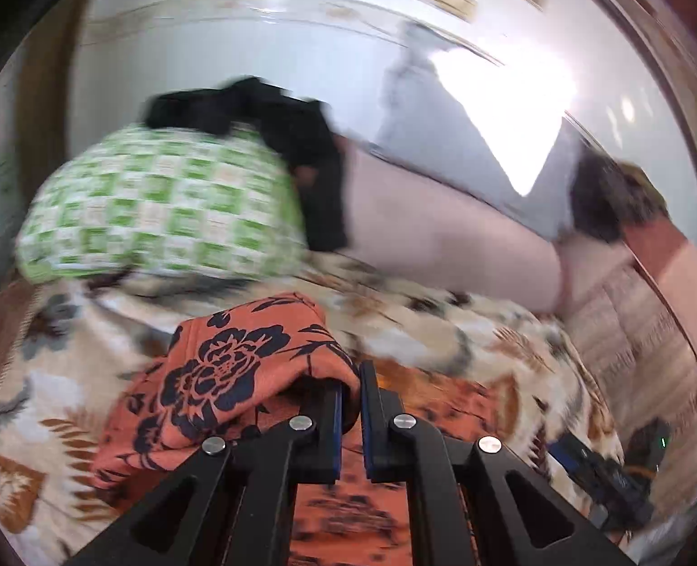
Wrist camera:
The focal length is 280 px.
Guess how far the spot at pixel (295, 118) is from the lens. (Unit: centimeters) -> 41.5 cm.
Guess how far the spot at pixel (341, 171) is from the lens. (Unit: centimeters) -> 47.3 cm.
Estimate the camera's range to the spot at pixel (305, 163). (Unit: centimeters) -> 47.3 cm.
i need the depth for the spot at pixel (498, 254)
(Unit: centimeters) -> 53.2 cm.
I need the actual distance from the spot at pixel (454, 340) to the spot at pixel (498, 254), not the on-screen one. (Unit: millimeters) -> 231 mm.
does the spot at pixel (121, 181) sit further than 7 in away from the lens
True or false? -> True.
